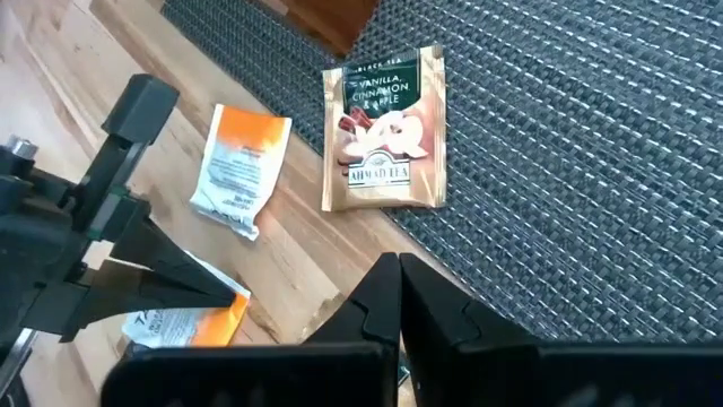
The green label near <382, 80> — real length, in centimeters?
4.1 cm

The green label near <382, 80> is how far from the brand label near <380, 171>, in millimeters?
46 mm

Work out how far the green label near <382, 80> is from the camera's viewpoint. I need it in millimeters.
185 mm

